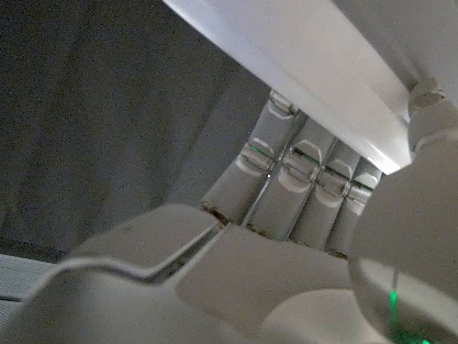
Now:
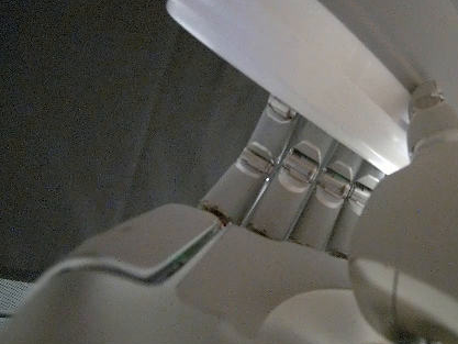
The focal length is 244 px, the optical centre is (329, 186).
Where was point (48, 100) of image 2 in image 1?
out of view
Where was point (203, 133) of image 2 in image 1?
[171, 39]
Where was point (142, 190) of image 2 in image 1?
[71, 108]
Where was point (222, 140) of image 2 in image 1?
[197, 54]
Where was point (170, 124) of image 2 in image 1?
[121, 14]
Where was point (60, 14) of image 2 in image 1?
out of view
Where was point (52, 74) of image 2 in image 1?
out of view
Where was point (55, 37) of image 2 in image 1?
out of view
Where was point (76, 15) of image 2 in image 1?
out of view
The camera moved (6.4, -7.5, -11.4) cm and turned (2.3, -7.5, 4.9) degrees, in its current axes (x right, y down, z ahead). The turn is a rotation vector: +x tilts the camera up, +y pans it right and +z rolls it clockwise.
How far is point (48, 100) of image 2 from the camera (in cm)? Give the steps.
Match in image 1: out of view, so can't triangulate
Depth ≈ 45.8 cm
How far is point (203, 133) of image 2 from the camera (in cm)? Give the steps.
Match in image 1: (171, 39)
Lens distortion: small, but non-square pixels can throw off triangulation
Depth ≈ 55.9 cm
